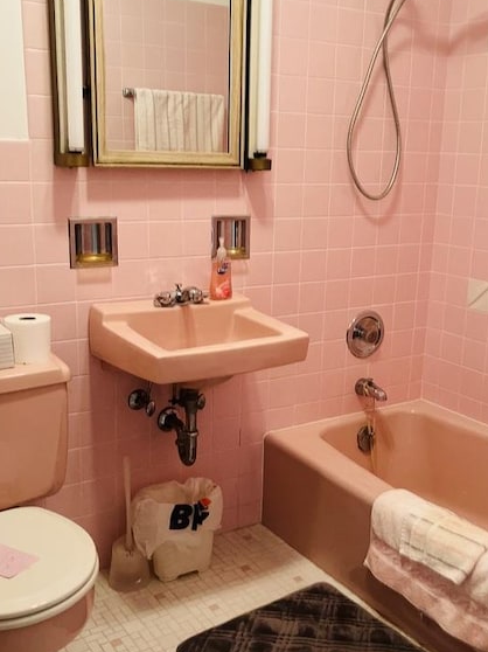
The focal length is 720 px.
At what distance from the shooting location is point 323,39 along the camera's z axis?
2328mm

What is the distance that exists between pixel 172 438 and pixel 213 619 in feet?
1.88

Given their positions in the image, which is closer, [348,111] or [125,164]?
[125,164]

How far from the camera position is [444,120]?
2.66 meters

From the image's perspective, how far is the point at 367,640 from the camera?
2.05m

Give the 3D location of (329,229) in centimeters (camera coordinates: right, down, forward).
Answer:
(30, -34, 251)

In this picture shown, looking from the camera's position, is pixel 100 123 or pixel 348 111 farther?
pixel 348 111

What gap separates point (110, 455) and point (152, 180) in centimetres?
86

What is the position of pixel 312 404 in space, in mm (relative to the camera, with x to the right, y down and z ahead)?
(254, 291, 2651)

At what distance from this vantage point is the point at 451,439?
2694mm

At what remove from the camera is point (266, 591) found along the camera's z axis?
2.27 m

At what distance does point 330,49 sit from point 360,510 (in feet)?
4.86

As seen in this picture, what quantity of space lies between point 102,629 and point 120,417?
61 centimetres

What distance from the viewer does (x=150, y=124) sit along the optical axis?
209 cm

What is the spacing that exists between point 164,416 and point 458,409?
121 centimetres

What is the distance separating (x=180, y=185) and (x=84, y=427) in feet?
2.60

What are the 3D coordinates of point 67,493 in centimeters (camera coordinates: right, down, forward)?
(-54, 51, 224)

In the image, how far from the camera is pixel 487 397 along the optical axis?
2.62 metres

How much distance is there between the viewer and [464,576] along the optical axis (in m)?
1.79

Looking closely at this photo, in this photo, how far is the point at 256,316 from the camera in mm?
2234

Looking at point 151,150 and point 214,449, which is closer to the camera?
point 151,150
